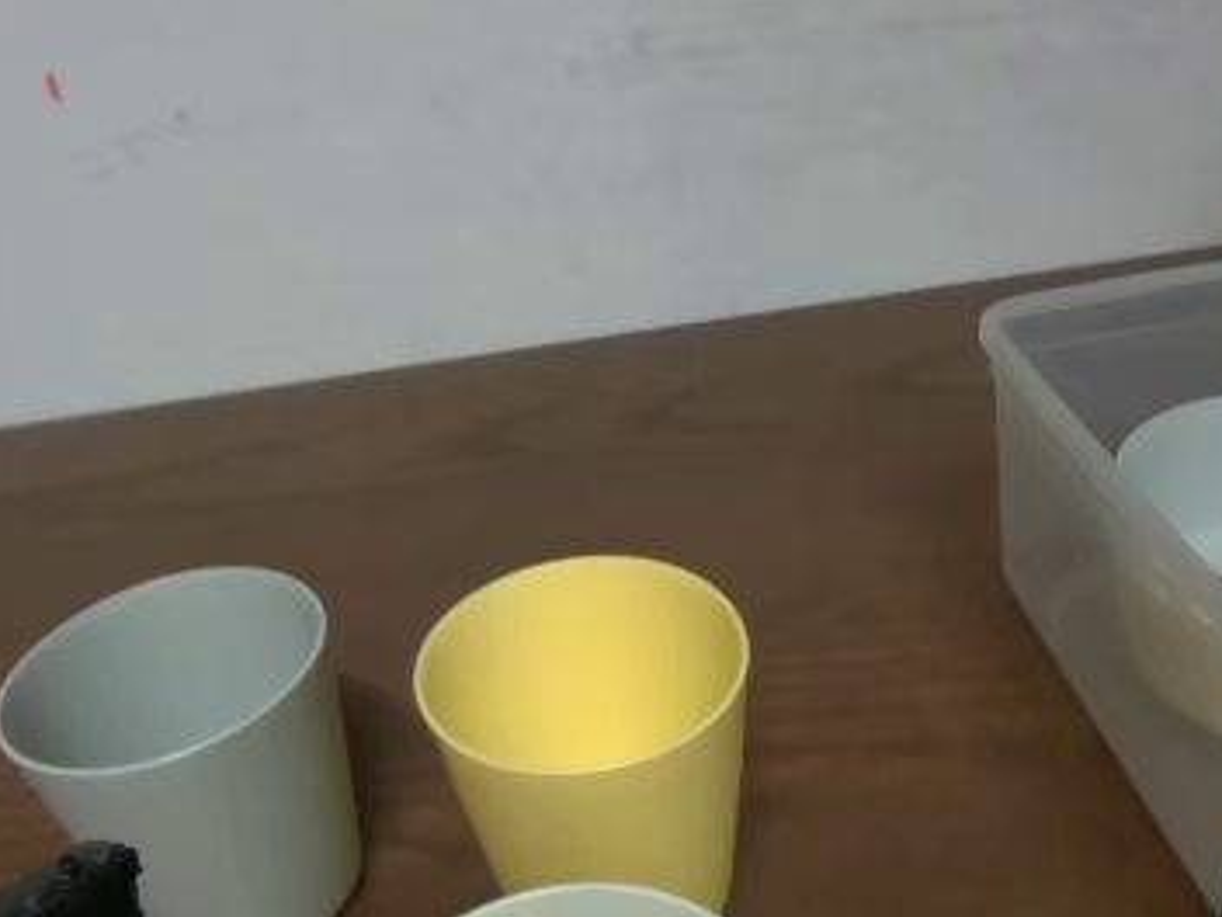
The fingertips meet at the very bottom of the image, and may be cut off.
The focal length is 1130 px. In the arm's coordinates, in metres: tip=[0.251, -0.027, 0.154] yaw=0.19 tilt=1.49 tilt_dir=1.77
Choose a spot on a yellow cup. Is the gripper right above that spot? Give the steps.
Yellow cup: at (578, 672)
Where the gripper would land: below the image
Gap right in the image ≈ -0.033 m
Gap up in the image ≈ 0.169 m
Image right, in the arm's axes = (cos(yaw), sin(yaw)) = (cos(0.19), sin(0.19)) = (0.982, 0.189)
Image up, in the arm's axes = (-sin(yaw), cos(yaw)) = (-0.189, 0.982)
Move = gap right * image right + gap up * image up = -0.033 * (0.982, 0.189) + 0.169 * (-0.189, 0.982) = (-0.064, 0.160) m
Goal = tip + move = (0.251, -0.027) + (-0.064, 0.160) = (0.187, 0.133) m
Distance to move = sqrt((-0.064)^2 + 0.160^2) = 0.172 m
Lined up (within 0.02 m)? 0.172 >= 0.02, so no
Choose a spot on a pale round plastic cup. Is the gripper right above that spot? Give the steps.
Pale round plastic cup: at (223, 686)
Where the gripper would land: below the image
Gap right in the image ≈ -0.131 m
Gap up in the image ≈ 0.173 m
Image right, in the arm's axes = (cos(yaw), sin(yaw)) = (cos(0.19), sin(0.19)) = (0.982, 0.189)
Image up, in the arm's axes = (-sin(yaw), cos(yaw)) = (-0.189, 0.982)
Move = gap right * image right + gap up * image up = -0.131 * (0.982, 0.189) + 0.173 * (-0.189, 0.982) = (-0.161, 0.145) m
Goal = tip + move = (0.251, -0.027) + (-0.161, 0.145) = (0.090, 0.118) m
Distance to move = sqrt((-0.161)^2 + 0.145^2) = 0.217 m
Lined up (within 0.02 m)? 0.217 >= 0.02, so no
